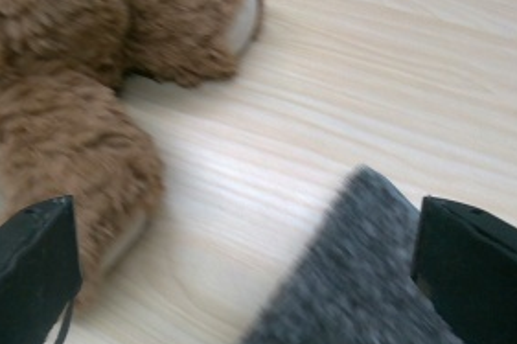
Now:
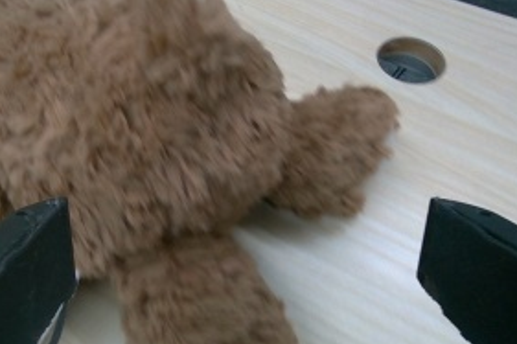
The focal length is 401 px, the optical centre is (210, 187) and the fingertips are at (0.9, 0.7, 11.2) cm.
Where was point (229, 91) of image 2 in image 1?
out of view
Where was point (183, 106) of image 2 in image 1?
out of view
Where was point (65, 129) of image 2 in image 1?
out of view
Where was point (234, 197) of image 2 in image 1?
[78, 22]
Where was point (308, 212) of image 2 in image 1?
[183, 73]
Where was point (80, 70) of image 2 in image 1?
out of view
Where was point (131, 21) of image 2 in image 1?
out of view
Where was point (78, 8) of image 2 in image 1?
out of view
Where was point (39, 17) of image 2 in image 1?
out of view
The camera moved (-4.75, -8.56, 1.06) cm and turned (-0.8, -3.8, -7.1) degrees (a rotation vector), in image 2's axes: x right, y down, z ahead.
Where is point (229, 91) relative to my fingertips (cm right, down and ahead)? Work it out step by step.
In image 1: out of view, so can't triangulate
Depth by eye: about 14.8 cm
Right of the camera = (x - centre x) * depth / focal length = (229 - 210) * 14.8 / 401 = 0.7 cm
Down from the camera = (y - centre y) * depth / focal length = (91 - 187) * 14.8 / 401 = -3.5 cm
From the fingertips = (right, down, depth) - fingertips = (0.7, -3.5, 14.8) - (0.9, 0.7, 11.2) = (-0.2, -4.2, 3.6) cm
Would the fingertips close on that exact spot? no
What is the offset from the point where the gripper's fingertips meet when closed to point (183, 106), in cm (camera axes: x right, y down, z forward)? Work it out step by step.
In image 1: out of view, so can't triangulate
Depth by eye: about 14.7 cm
Right of the camera = (x - centre x) * depth / focal length = (183 - 210) * 14.7 / 401 = -1.0 cm
Down from the camera = (y - centre y) * depth / focal length = (106 - 187) * 14.7 / 401 = -3.0 cm
From the fingertips = (right, down, depth) - fingertips = (-1.0, -3.0, 14.7) - (0.9, 0.7, 11.2) = (-1.9, -3.7, 3.5) cm
Would the fingertips close on that exact spot? no
